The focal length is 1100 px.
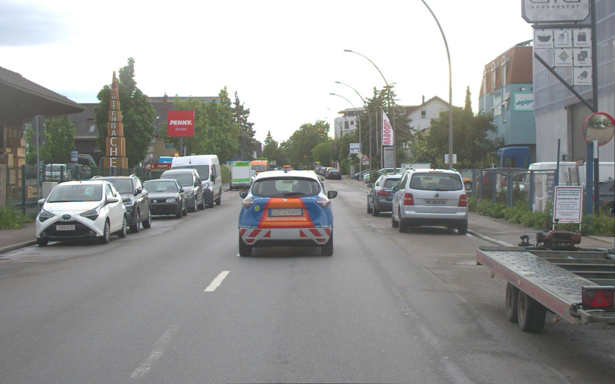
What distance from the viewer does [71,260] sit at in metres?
20.4

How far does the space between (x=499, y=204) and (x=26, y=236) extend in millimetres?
16548

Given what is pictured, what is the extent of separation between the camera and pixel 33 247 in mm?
24531

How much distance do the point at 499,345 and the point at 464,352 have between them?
0.54 meters

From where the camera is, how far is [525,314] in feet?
34.8

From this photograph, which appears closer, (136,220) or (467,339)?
(467,339)

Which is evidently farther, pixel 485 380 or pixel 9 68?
pixel 9 68

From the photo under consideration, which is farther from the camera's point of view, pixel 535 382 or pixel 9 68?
pixel 9 68

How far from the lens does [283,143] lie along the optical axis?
18944mm

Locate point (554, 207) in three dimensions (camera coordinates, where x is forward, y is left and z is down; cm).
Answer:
(2881, -654, 52)

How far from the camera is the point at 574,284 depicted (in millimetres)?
10164

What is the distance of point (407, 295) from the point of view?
45.9 feet

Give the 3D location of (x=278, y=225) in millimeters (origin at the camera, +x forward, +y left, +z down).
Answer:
(18779, 466, 640)

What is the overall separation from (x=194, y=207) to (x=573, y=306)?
33858mm

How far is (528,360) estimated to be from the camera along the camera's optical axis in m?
9.04

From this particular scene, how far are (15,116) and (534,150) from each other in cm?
3674

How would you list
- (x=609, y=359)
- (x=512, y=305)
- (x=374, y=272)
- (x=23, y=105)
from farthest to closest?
(x=23, y=105), (x=374, y=272), (x=512, y=305), (x=609, y=359)

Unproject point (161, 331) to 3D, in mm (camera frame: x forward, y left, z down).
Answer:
(10516, 1381, 1368)

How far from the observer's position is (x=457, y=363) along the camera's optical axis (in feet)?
29.0

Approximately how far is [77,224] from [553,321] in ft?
53.5

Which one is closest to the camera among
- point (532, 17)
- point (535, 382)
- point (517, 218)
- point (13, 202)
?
point (535, 382)

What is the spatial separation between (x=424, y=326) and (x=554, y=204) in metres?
18.8

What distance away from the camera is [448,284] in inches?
590
